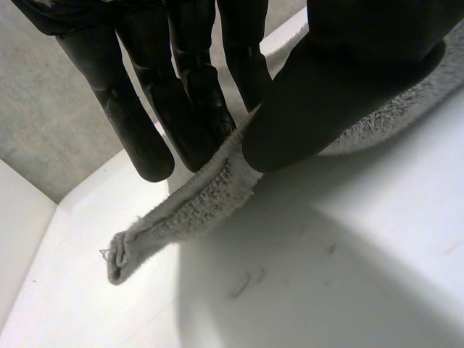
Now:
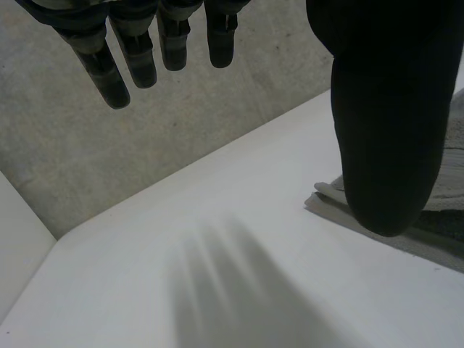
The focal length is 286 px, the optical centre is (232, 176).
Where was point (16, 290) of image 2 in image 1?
[30, 249]
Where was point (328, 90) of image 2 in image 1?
[303, 9]
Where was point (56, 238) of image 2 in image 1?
[56, 203]
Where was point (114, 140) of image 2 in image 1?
[91, 94]
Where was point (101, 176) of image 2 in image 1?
[86, 134]
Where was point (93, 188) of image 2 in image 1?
[81, 147]
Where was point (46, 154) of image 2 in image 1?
[24, 120]
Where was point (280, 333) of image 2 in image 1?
[285, 214]
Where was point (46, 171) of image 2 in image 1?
[28, 137]
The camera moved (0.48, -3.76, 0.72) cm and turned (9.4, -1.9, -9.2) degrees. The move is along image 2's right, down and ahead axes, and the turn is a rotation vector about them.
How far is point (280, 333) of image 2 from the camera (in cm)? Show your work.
Same point in image 1: (285, 214)
Lens distortion: small
Without the rotation = (285, 214) rotated by (-9.4, 1.9, 9.2) degrees = (286, 273)
Shift in y = 273 - 333 = -60 px
Pixels from centre = 273 - 176 = 97 px
Depth = (focal length * move down - pixels from centre * move ahead) / shift = (286 * (-3.76) - 97 * 0.72) / (-60) = (-1075.36 - 69.84) / (-60) = -1145.2 / (-60) = 19.1 cm
